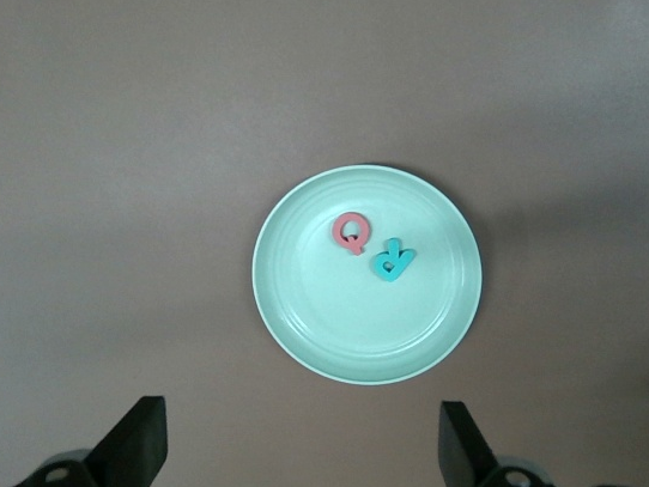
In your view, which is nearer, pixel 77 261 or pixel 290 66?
pixel 290 66

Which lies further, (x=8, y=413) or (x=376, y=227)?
(x=8, y=413)

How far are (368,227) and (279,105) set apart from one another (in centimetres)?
13.2

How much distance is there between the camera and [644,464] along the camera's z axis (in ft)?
1.405

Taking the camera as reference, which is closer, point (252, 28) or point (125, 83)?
point (252, 28)

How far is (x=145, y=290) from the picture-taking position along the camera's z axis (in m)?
0.465

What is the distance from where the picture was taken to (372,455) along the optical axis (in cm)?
46.8

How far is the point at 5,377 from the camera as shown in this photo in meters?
0.513

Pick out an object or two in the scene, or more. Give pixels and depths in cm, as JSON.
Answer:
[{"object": "green plate", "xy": [305, 303], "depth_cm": 43.7}]

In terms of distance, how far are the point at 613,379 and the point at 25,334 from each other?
23.23 inches

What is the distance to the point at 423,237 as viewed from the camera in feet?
1.335

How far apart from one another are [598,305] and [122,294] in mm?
451

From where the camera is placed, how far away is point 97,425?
1.669ft

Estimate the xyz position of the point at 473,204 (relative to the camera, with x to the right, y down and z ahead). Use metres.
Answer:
(0.130, -0.034, 0.401)

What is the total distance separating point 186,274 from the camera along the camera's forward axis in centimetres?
45.5

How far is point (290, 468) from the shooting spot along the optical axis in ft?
1.592

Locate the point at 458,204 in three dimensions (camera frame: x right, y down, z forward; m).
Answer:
(0.117, -0.034, 0.403)

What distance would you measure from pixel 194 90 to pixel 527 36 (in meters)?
0.284
